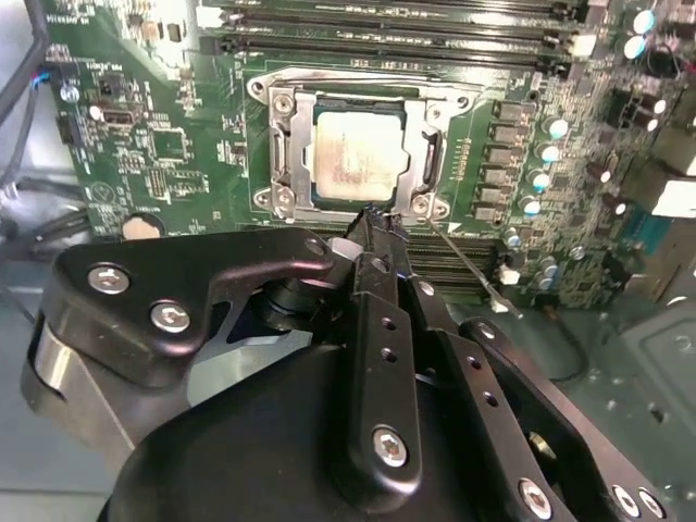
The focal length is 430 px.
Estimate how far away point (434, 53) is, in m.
0.185
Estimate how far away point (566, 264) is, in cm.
24.6
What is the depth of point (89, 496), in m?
0.153
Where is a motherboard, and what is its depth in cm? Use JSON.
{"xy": [523, 127], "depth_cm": 20.2}
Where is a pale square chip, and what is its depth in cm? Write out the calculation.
Position in the image: (361, 158)
Endpoints: (308, 155), (408, 157)
Size in pixels = √((408 - 308)² + (157 - 155)²) = 100 px
Real size ≈ 4.8 cm
Depth = focal length × real size / size in pixels = 430 × 4.8 / 100 = 20.6 cm
